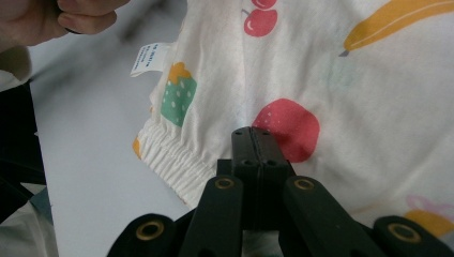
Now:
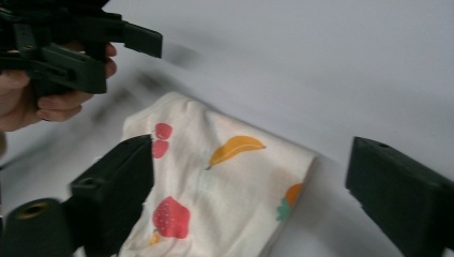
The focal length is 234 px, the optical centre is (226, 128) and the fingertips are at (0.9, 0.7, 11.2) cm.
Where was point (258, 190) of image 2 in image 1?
out of view
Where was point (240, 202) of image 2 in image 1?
[423, 104]
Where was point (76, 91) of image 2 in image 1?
out of view
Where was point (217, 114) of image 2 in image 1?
out of view
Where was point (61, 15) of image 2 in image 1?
out of view
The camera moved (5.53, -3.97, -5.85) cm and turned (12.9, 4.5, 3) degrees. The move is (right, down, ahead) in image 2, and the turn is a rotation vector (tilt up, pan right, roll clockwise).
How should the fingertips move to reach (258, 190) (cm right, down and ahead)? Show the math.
In image 1: out of view, so can't triangulate
Estimated depth ≈ 14.5 cm
Right of the camera = (x - centre x) · depth / focal length = (258 - 226) · 14.5 / 234 = 2.0 cm
Down from the camera = (y - centre y) · depth / focal length = (190 - 128) · 14.5 / 234 = 3.8 cm
From the fingertips = (right, down, depth) - fingertips = (2.0, 3.8, 14.5) - (0.9, 0.7, 11.2) = (1.1, 3.1, 3.3) cm
Would the fingertips close on that exact spot? no
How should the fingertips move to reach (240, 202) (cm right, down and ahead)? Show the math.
In image 1: (423, 104)
Lens distortion: small
With the camera's turn undone = (423, 104) rotated by (-12.9, -4.5, -3) degrees = (393, 148)
Parallax in x = 393 - 240 = 153 px
Pixels from centre = 393 - 226 = 167 px
Depth = (focal length · move right - pixels from centre · move ahead) / parallax = (234 · 5.53 - 167 · (-5.85)) / 153 = (1294.02 - (-976.95)) / 153 = 2270.97 / 153 = 14.8 cm
Right of the camera = (x - centre x) · depth / focal length = (240 - 226) · 14.8 / 234 = 0.9 cm
Down from the camera = (y - centre y) · depth / focal length = (202 - 128) · 14.8 / 234 = 4.7 cm
From the fingertips = (right, down, depth) - fingertips = (0.9, 4.7, 14.8) - (0.9, 0.7, 11.2) = (0.0, 4.0, 3.6) cm
Would the fingertips close on that exact spot? no
